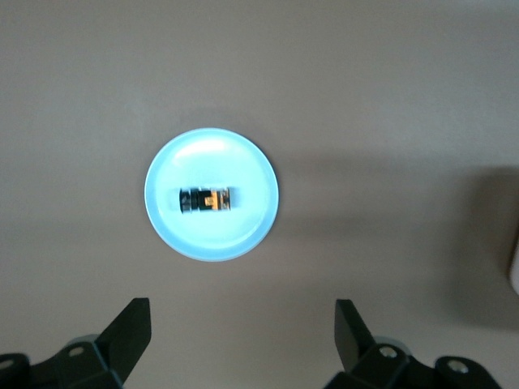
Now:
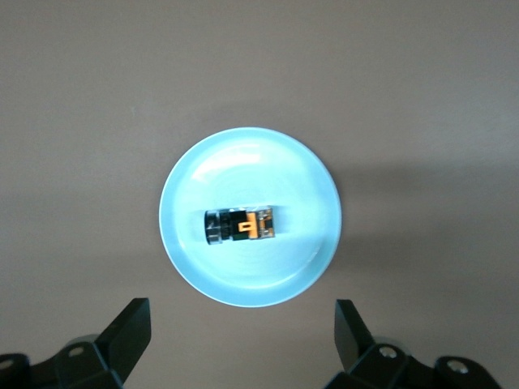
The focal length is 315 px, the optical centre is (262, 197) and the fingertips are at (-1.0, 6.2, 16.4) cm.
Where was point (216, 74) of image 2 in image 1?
[192, 84]
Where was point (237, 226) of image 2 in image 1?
[204, 201]
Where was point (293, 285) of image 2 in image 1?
[243, 246]
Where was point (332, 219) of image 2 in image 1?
[272, 199]
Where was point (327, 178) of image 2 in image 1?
[271, 170]
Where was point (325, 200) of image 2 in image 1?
[269, 185]
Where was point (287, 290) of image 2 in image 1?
[239, 250]
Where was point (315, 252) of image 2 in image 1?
[259, 222]
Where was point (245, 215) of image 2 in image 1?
[210, 193]
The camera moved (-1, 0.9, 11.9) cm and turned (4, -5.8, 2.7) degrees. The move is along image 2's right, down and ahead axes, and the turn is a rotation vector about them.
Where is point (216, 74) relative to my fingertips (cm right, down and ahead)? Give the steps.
In image 1: (192, 84)
Lens distortion: small
With the camera's turn undone = (192, 84) rotated by (-4, 5.8, -2.7) degrees = (221, 113)
Disparity in y = 113 - 74 = 39 px
Pixels from centre = 113 - 197 = -84 px
Depth = (focal length · move down - pixels from centre · move ahead) / disparity = (315 · 0.9 - (-84) · 11.9) / 39 = (283.5 - (-999.6)) / 39 = 1283.1 / 39 = 32.9 cm
Right of the camera ≈ -4.8 cm
Down from the camera ≈ -13.0 cm
From the fingertips = (right, down, depth) - fingertips = (-4.8, -13.0, 32.9) - (-1.0, 6.2, 16.4) = (-3.8, -19.2, 16.5) cm
Would the fingertips close on that exact spot? no
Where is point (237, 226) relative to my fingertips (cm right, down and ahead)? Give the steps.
In image 1: (204, 201)
Lens distortion: small
With the camera's turn undone = (204, 201) rotated by (-4, 5.8, -2.7) degrees = (237, 225)
Disparity in y = 225 - 226 = -1 px, too small to triangulate
Depth ≈ 30.1 cm
Right of the camera = (x - centre x) · depth / focal length = (237 - 262) · 30.1 / 315 = -2.4 cm
Down from the camera = (y - centre y) · depth / focal length = (226 - 197) · 30.1 / 315 = 2.8 cm
From the fingertips = (right, down, depth) - fingertips = (-2.4, 2.8, 30.1) - (-1.0, 6.2, 16.4) = (-1.4, -3.4, 13.7) cm
Would the fingertips close on that exact spot? no
